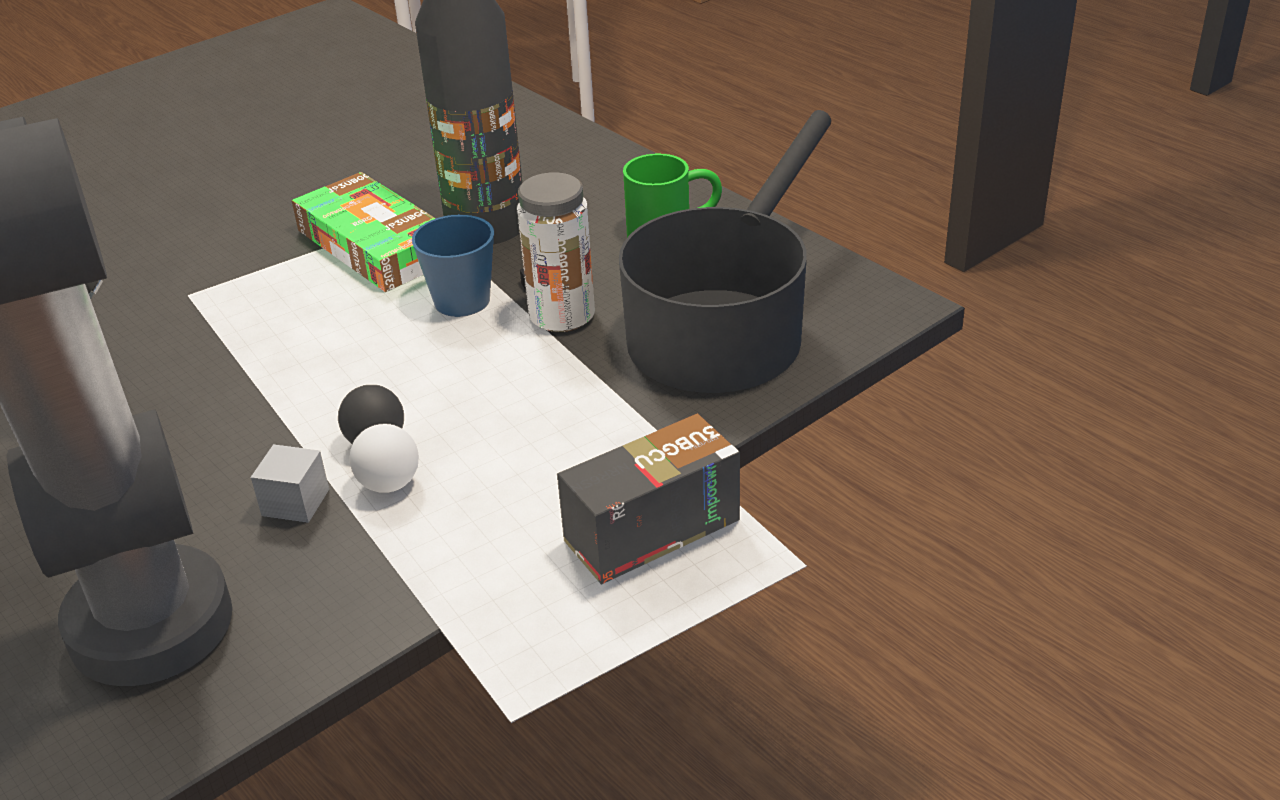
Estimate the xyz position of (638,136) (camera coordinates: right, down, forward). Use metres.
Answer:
(-0.004, -0.618, 3.309)

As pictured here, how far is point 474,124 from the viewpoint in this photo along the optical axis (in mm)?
1405

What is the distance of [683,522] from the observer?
109.8 cm

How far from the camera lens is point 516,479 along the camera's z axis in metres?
1.19

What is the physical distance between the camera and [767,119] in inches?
131.85

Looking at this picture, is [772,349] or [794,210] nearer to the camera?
[772,349]

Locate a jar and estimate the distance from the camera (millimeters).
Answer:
(556, 251), 1294 millimeters

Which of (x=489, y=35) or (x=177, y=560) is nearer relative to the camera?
(x=177, y=560)

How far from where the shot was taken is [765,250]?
1.35 m

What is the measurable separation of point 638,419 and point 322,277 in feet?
1.35

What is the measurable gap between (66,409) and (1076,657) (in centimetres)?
153.3

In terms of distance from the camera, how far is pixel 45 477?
916 millimetres

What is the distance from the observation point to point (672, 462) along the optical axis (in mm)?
1083

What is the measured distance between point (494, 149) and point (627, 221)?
15.6 cm

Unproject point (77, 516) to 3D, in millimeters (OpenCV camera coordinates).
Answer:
(-374, 78, 939)

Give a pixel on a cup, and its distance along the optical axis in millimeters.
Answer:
[456, 274], 1344 millimeters

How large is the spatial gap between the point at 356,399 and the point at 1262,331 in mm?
1969

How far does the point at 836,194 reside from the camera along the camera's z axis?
305.5 centimetres

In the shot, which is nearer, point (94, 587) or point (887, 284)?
point (94, 587)
